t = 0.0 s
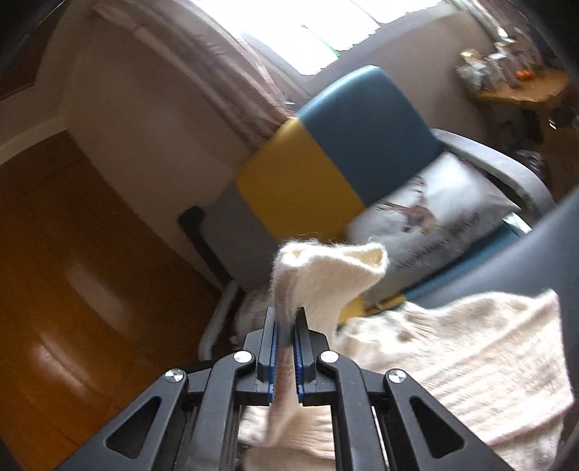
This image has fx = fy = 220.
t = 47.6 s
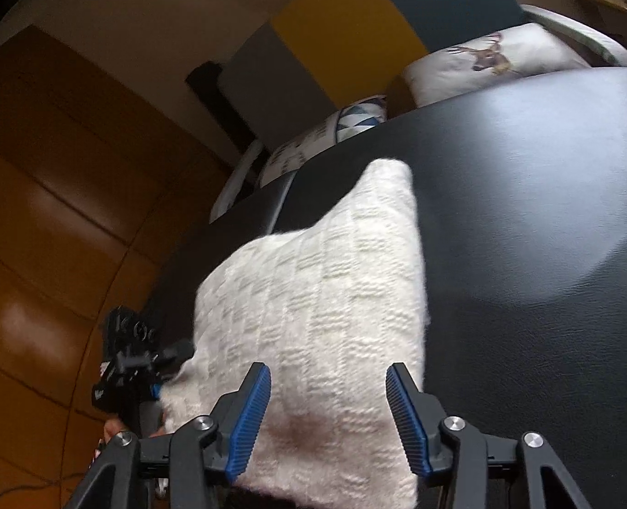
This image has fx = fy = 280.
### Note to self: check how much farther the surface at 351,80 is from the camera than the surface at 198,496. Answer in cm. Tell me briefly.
Approximately 81.3 centimeters.

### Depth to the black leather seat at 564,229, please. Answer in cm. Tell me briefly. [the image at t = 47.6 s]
Its depth is about 14.1 centimeters.

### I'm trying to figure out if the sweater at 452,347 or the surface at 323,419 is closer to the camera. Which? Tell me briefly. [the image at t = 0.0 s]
The sweater at 452,347 is nearer the lens.

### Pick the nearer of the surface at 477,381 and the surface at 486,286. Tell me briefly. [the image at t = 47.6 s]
It's the surface at 477,381.

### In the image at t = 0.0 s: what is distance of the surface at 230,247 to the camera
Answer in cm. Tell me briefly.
Close to 107.5 centimeters.

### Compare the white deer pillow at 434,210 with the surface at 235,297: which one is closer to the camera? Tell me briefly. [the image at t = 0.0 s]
The white deer pillow at 434,210 is the nearer one.

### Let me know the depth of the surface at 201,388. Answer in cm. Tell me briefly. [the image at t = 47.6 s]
Depth: 21.8 centimeters.

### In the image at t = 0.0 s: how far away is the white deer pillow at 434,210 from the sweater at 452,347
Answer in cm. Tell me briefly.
My estimate is 42.8 centimeters.

